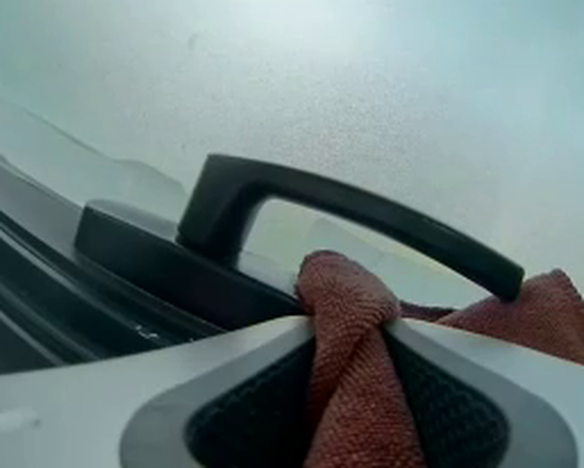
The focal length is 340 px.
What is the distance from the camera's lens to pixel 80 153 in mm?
187

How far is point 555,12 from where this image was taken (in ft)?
0.395

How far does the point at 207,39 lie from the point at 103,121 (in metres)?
0.076

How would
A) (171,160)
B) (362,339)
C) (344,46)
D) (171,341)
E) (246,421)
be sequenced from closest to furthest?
(246,421) → (362,339) → (171,341) → (344,46) → (171,160)

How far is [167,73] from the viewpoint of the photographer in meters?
0.170

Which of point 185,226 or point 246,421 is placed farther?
point 185,226

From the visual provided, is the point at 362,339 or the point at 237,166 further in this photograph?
the point at 237,166

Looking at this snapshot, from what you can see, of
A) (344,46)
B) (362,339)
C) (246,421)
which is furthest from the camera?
(344,46)

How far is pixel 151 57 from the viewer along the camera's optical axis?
17.1 cm

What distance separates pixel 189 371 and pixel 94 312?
0.065 metres

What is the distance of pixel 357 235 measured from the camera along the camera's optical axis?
15.6 centimetres

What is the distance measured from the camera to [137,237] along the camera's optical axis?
13.6 centimetres

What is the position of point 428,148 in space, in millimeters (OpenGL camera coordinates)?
(62, 38, -145)

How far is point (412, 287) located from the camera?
15.5cm

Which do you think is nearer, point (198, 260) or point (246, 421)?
point (246, 421)

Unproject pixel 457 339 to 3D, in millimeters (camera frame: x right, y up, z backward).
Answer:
(43, -30, -86)

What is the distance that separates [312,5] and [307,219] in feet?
0.355

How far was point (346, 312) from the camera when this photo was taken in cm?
10.2

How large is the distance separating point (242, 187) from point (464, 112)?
0.351 feet

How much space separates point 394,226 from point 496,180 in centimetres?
7.1

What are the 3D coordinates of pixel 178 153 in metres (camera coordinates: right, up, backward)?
(-0.059, 0.039, -0.172)

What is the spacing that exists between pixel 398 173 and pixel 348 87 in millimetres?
48

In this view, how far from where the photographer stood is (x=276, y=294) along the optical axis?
127 mm
